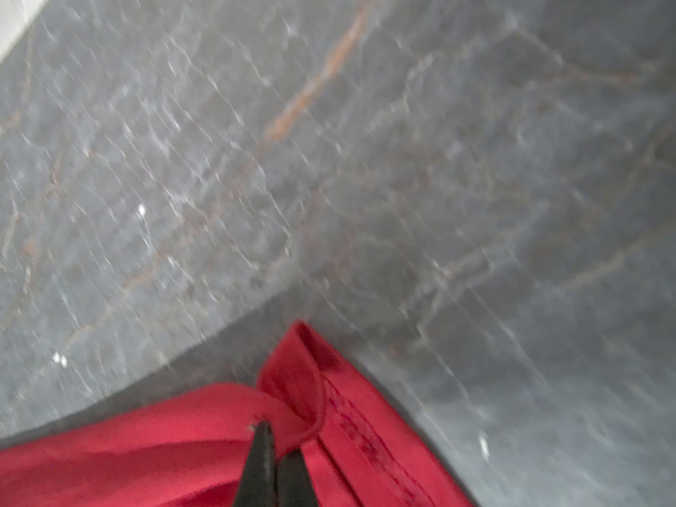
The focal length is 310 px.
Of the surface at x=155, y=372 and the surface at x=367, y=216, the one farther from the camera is the surface at x=155, y=372.
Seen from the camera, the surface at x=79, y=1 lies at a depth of 6.6 inches.
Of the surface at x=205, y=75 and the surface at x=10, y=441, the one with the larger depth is the surface at x=10, y=441.
